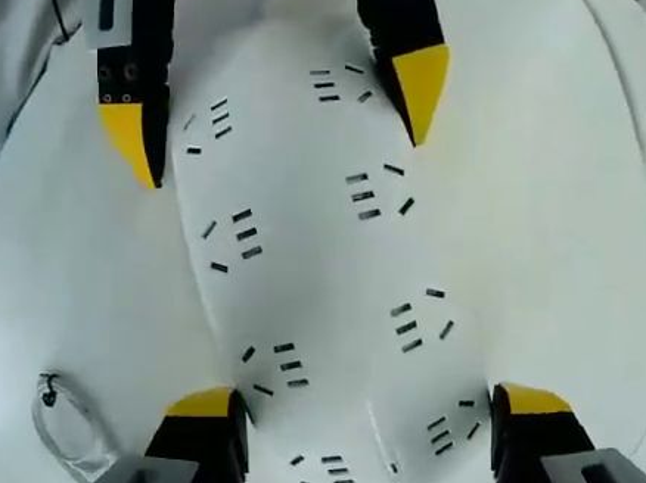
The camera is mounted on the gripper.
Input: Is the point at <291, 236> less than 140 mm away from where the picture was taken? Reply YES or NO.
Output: YES
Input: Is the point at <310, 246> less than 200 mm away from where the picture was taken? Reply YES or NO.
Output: YES
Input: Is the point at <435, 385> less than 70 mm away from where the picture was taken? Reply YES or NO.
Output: NO
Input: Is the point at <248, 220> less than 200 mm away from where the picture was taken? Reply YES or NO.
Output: YES
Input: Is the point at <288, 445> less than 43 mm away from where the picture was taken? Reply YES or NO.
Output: NO
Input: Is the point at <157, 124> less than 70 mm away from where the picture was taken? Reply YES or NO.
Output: NO
